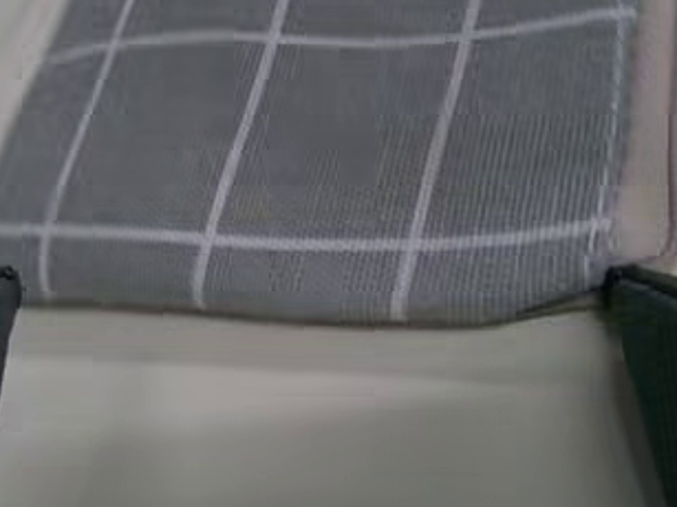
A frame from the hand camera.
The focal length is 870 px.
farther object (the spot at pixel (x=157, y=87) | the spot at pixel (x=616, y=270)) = spot at pixel (x=157, y=87)
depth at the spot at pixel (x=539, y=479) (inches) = 4.1
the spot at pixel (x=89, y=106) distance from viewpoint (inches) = 5.9
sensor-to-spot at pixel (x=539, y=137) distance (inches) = 4.6
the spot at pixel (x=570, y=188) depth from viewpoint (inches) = 4.5
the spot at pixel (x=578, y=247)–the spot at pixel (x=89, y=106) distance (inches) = 3.4
